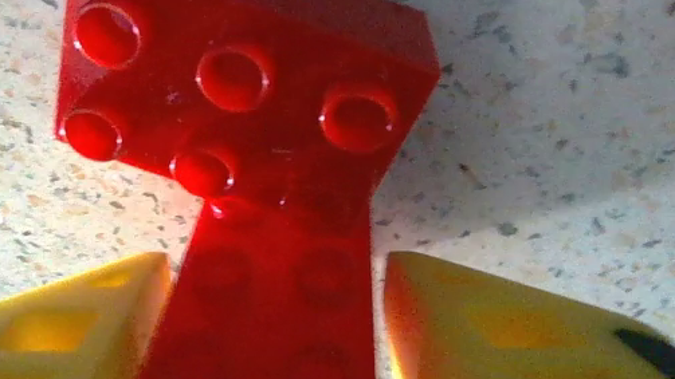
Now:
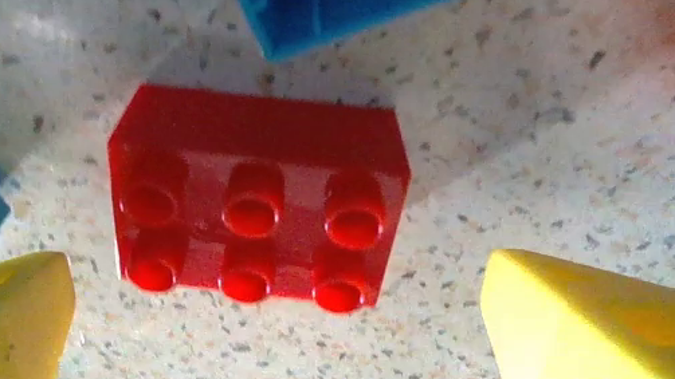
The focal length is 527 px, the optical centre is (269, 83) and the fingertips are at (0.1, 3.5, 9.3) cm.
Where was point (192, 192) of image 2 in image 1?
[165, 40]
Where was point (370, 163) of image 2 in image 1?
[393, 51]
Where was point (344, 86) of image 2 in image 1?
out of view
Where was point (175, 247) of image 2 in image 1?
[128, 108]
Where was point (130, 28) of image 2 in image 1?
out of view
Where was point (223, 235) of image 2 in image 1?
[192, 104]
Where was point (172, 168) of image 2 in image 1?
[146, 2]
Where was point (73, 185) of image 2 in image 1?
[23, 28]
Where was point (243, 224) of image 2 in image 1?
[220, 90]
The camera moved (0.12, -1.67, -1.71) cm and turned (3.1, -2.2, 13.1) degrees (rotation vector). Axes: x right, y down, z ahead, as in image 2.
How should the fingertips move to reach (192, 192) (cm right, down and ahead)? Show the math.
In image 1: (165, 40)
Lens distortion: small
With the camera's turn undone = (165, 40) rotated by (-3.1, 2.2, -13.1) degrees = (182, 91)
Shift in y = 91 − 192 = -101 px
Pixels from centre = 91 − 83 = 8 px
Depth = (focal length × move down − pixels from centre × move ahead) / shift = (527 × (-1.67) − 8 × (-1.71)) / (-101) = (-880.09 − (-13.68)) / (-101) = -866.41 / (-101) = 8.6 cm
Right of the camera = (x − centre x) × depth / focal length = (192 − 269) × 8.6 / 527 = -1.3 cm
Down from the camera = (y − centre y) × depth / focal length = (192 − 83) × 8.6 / 527 = 1.8 cm
Offset = (right, down, depth) − fingertips = (-1.3, 1.8, 8.6) − (0.1, 3.5, 9.3) = (-1.4, -1.7, -0.7) cm
Between the fingers? no
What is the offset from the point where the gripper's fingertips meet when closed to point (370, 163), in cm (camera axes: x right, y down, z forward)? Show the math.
In image 1: (393, 51)
Lens distortion: small
With the camera's turn undone = (393, 51) rotated by (-3.1, 2.2, -13.1) degrees = (407, 49)
Shift in y = 49 − 163 = -114 px
Pixels from centre = 49 − 83 = -34 px
Depth = (focal length × move down − pixels from centre × move ahead) / shift = (527 × (-1.67) − (-34) × (-1.71)) / (-114) = (-880.09 − 58.14) / (-114) = -938.23 / (-114) = 8.2 cm
Right of the camera = (x − centre x) × depth / focal length = (370 − 269) × 8.2 / 527 = 1.6 cm
Down from the camera = (y − centre y) × depth / focal length = (163 − 83) × 8.2 / 527 = 1.2 cm
Offset = (right, down, depth) − fingertips = (1.6, 1.2, 8.2) − (0.1, 3.5, 9.3) = (1.5, -2.3, -1.1) cm
Between the fingers? no
